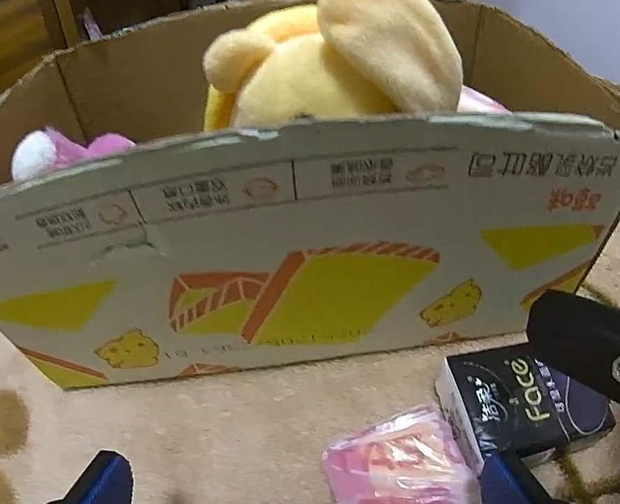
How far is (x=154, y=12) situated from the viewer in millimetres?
1207

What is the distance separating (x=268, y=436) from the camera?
154mm

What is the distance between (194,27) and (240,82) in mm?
119

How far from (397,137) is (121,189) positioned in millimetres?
67

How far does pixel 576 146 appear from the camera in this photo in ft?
0.344

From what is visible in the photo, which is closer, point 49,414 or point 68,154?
point 68,154

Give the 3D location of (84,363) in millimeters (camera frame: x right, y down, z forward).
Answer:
(-93, 42, 155)

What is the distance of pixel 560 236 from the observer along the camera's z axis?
134 mm

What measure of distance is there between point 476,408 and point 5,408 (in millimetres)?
213

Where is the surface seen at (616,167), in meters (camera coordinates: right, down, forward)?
(0.097, -0.032, 0.112)

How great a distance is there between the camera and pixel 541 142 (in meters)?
0.103

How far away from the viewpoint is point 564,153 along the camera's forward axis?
106mm

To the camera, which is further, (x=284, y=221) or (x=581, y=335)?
(x=284, y=221)

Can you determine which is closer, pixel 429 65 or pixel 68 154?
pixel 429 65

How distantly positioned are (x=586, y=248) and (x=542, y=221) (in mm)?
33

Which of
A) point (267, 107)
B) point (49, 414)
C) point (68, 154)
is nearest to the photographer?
point (267, 107)

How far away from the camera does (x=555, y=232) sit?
132 mm

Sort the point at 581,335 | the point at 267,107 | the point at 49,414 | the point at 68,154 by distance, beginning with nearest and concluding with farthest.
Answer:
the point at 581,335, the point at 267,107, the point at 68,154, the point at 49,414

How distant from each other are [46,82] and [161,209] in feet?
0.488

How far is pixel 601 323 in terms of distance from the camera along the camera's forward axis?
0.075m

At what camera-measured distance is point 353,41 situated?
88mm

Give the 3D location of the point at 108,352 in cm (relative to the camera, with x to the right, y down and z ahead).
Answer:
(-7.9, 3.6, 15.1)
